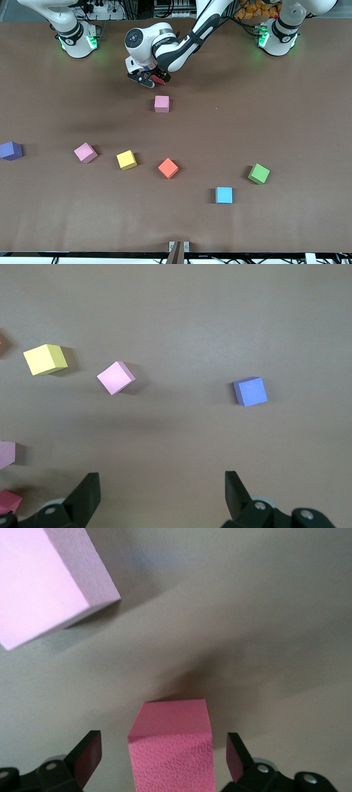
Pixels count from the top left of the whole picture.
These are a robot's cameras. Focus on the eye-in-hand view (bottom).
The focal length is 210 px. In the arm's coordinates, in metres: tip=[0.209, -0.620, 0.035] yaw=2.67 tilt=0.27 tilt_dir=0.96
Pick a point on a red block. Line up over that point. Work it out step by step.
Red block: pixel (171, 744)
Where the gripper would land: (164, 742)
Gap right in the image ≈ 0.008 m
Gap up in the image ≈ 0.018 m
Image right, in the arm's axes = (cos(yaw), sin(yaw)) = (cos(2.67), sin(2.67)) = (-0.891, 0.454)
Image up, in the arm's axes = (-sin(yaw), cos(yaw)) = (-0.454, -0.891)
Move = gap right * image right + gap up * image up = 0.008 * (-0.891, 0.454) + 0.018 * (-0.454, -0.891) = (-0.015, -0.012) m
Target = tip + move = (0.209, -0.620) + (-0.015, -0.012) = (0.194, -0.632) m
Distance to move = sqrt((-0.015)^2 + (-0.012)^2) = 0.019 m
Lined up before the move (within 0.02 m)? 0.019 < 0.02, so yes
